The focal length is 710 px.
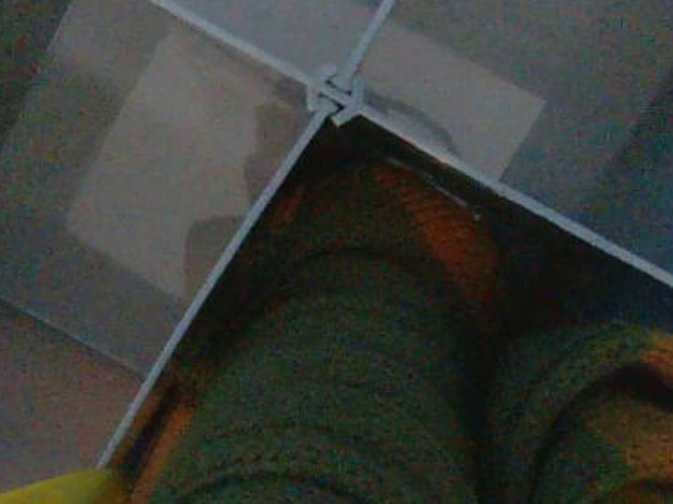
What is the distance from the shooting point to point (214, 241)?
17.6cm

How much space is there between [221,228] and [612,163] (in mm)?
96

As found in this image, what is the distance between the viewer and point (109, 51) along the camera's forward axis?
16.7cm

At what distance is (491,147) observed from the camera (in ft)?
0.558

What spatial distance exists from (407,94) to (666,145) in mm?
58

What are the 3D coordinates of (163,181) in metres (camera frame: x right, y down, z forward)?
(-0.043, -0.017, 0.173)

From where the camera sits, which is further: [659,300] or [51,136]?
[51,136]

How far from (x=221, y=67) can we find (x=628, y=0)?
0.096 m

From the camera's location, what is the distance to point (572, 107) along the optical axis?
0.167 meters

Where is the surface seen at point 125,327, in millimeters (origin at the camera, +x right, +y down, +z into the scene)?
(-53, 19, 179)

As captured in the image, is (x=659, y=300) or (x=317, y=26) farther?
(x=317, y=26)

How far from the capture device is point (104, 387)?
168 millimetres

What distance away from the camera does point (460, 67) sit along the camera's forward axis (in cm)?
16.5

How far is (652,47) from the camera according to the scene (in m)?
0.164

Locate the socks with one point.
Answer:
[341, 432]

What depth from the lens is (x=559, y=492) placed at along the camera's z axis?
79 millimetres

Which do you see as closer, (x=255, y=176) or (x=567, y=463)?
(x=567, y=463)

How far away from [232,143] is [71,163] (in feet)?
0.131
